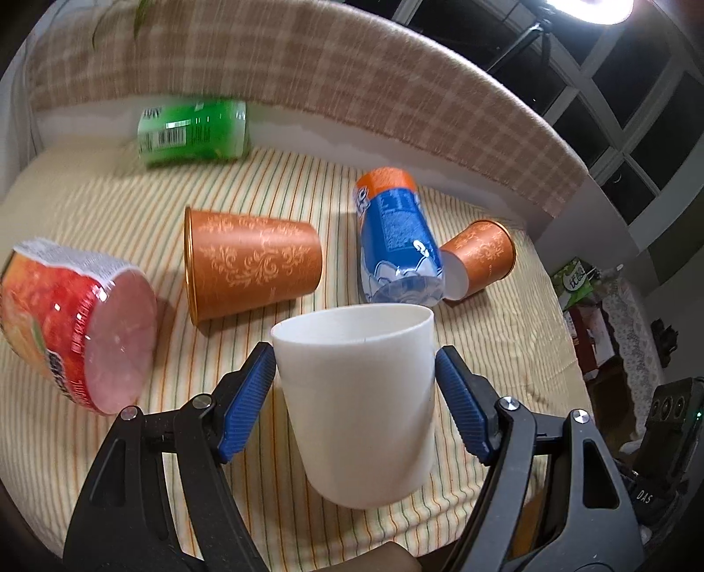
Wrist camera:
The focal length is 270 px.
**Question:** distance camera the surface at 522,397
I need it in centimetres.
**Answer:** It's about 23.6 centimetres away.

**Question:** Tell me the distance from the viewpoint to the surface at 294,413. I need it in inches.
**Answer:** Its depth is about 4.2 inches.

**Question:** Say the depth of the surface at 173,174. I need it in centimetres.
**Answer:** Around 22.4 centimetres.

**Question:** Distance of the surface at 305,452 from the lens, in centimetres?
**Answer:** It's about 10.7 centimetres away.

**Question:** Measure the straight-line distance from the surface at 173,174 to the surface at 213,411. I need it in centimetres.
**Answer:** Just about 25.7 centimetres.

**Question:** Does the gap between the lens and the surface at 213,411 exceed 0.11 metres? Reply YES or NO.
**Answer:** NO

